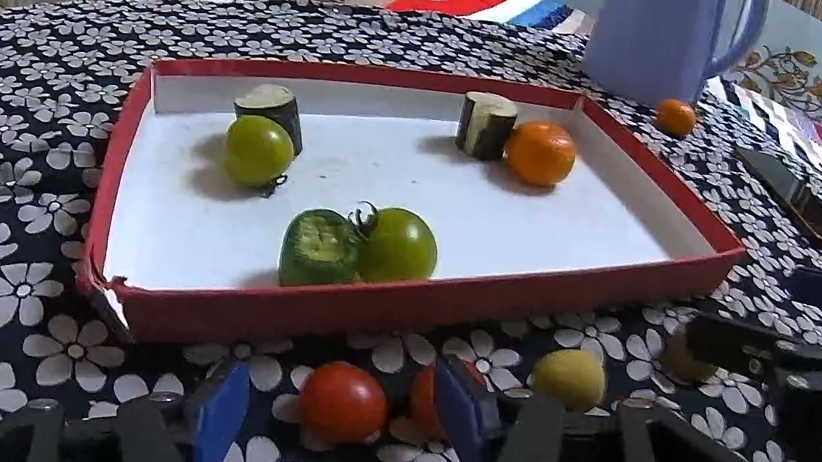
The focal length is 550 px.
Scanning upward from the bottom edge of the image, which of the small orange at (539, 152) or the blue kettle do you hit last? the blue kettle
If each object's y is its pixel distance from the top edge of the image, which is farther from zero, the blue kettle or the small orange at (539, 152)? the small orange
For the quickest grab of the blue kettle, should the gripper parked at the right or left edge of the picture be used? right
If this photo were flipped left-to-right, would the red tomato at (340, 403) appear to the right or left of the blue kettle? right
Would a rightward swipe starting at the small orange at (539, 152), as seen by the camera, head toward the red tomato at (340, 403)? no
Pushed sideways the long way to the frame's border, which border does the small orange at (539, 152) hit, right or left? left
